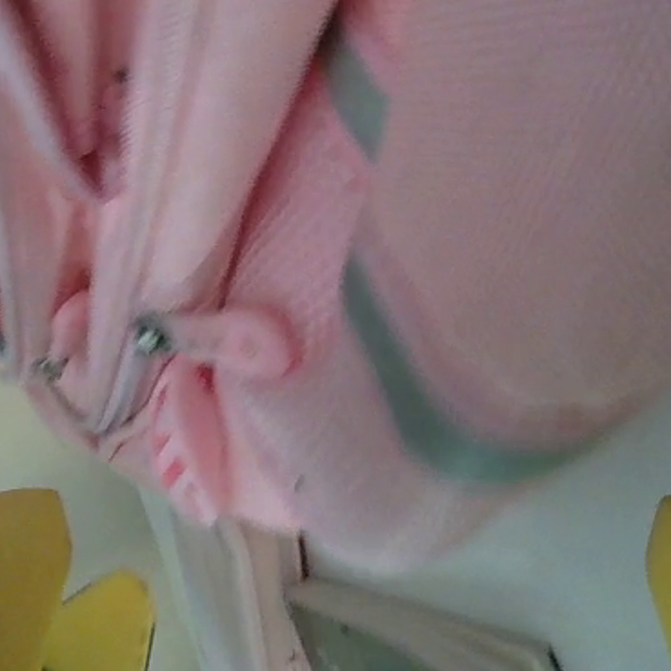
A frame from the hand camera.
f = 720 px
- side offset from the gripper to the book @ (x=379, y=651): Right by 0.7 centimeters
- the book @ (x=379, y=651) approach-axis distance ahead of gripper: 6.8 centimeters
